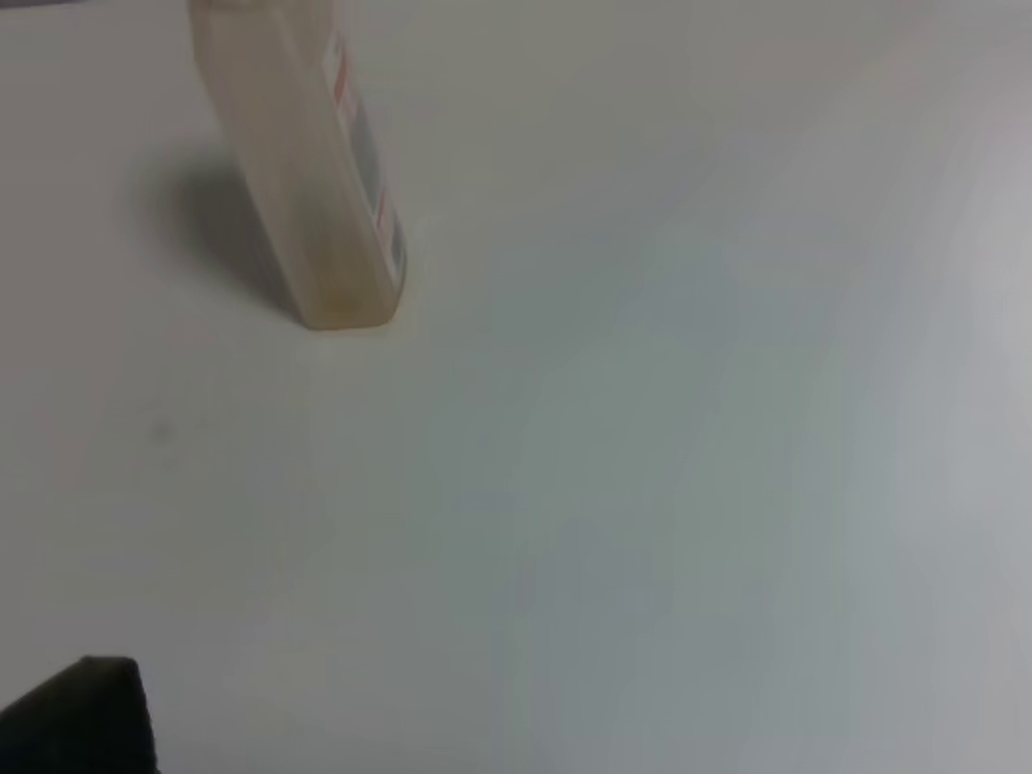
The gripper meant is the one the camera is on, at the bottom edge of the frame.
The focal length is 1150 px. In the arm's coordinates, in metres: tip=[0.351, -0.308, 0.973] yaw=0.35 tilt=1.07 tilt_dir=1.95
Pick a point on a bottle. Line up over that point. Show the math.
Bottle: pixel (310, 173)
Where the gripper would land: below the picture
Gap right in the picture ≈ -0.124 m
Gap up in the picture ≈ 0.313 m
Picture right, in the arm's axes = (cos(yaw), sin(yaw)) = (cos(0.35), sin(0.35)) = (0.939, 0.343)
Picture up, in the arm's axes = (-sin(yaw), cos(yaw)) = (-0.343, 0.939)
Move = gap right * picture right + gap up * picture up = -0.124 * (0.939, 0.343) + 0.313 * (-0.343, 0.939) = (-0.224, 0.251) m
Target = tip + move = (0.351, -0.308) + (-0.224, 0.251) = (0.127, -0.057) m
Distance to move = sqrt((-0.224)^2 + 0.251^2) = 0.336 m
Lined up to begin with (within 0.02 m)? 0.336 >= 0.02, so no
